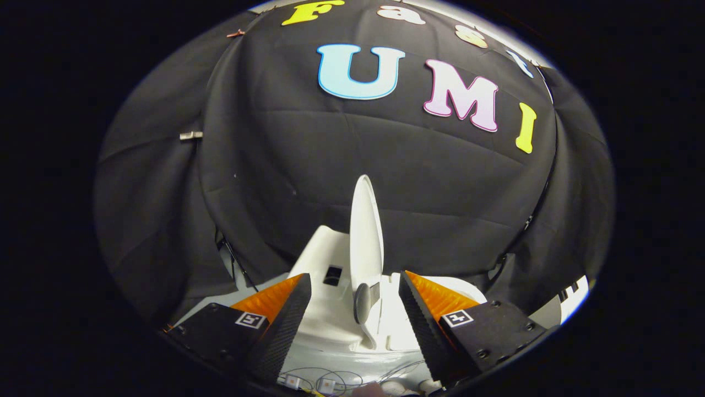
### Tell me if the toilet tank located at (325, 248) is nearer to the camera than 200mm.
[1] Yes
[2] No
[2] No

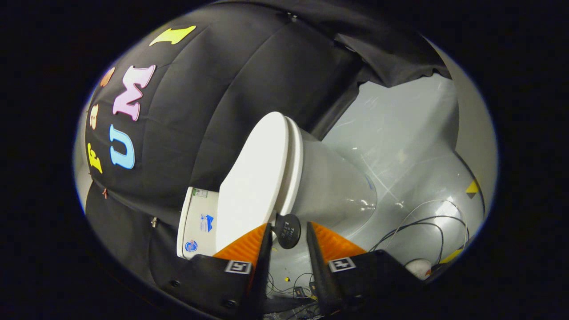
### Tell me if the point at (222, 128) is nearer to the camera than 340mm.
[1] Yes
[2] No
[2] No

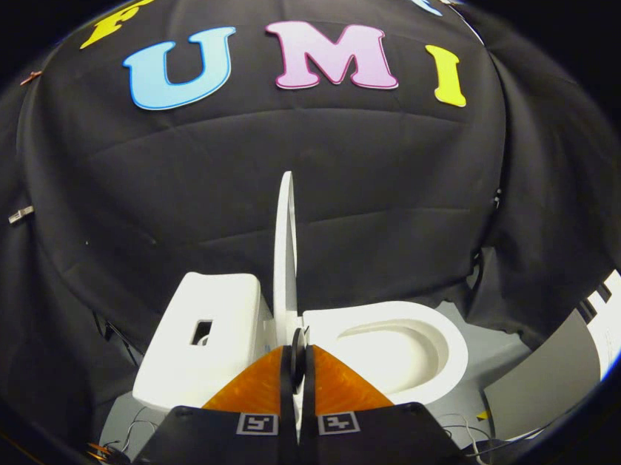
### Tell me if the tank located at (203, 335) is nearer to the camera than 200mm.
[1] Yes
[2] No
[2] No

